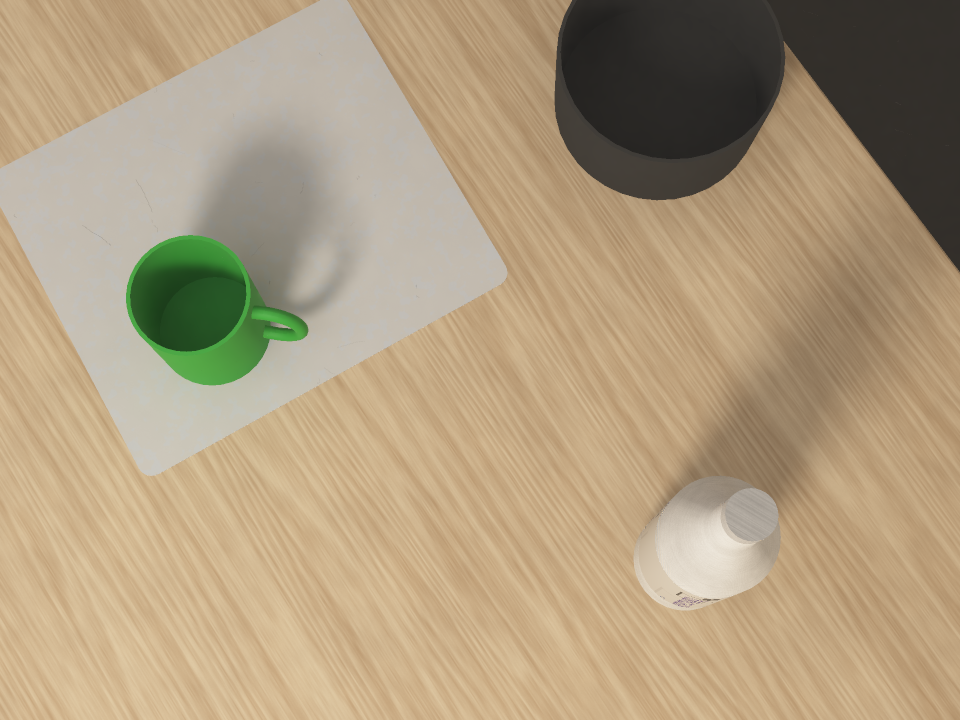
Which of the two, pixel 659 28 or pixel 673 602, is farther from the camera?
pixel 659 28

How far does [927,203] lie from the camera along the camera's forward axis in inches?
81.70

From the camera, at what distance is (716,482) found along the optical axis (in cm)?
97.3

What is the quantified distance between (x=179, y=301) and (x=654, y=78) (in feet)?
1.37

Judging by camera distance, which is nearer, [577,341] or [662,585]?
[662,585]

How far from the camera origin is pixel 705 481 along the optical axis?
0.98 meters

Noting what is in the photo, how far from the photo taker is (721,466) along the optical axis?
46.32 inches

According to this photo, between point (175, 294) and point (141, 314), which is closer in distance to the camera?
point (141, 314)

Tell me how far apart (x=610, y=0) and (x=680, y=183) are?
0.16m

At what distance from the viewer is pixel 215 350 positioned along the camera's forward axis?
109.0 centimetres

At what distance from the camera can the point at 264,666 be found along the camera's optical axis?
1.15 meters

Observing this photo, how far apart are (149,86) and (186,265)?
0.18 m

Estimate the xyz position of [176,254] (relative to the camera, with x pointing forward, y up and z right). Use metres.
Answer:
(1.130, 0.077, -0.223)

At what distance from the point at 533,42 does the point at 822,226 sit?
0.28 meters

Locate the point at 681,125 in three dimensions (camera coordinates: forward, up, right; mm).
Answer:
(1230, 187, 161)

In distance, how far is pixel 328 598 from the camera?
1.16 m

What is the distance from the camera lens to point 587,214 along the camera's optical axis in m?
1.22
